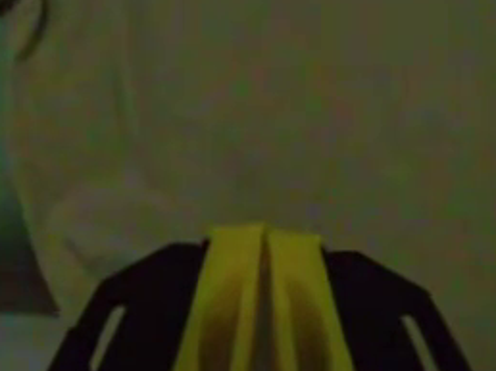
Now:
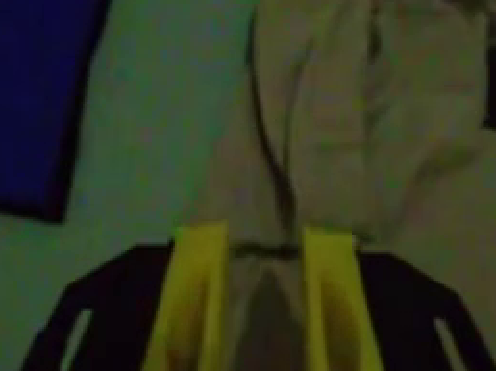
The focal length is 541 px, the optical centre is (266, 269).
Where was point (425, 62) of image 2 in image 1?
out of view
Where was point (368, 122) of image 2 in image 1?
out of view
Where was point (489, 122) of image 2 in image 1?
out of view
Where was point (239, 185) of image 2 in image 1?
out of view
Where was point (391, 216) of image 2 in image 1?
out of view
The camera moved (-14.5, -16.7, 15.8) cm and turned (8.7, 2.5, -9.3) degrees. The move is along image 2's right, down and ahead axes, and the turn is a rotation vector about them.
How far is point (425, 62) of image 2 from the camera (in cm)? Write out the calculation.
Match in image 1: out of view, so can't triangulate
Estimated depth ≈ 33.0 cm
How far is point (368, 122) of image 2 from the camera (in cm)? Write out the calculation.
Match in image 1: out of view, so can't triangulate
Estimated depth ≈ 30.7 cm
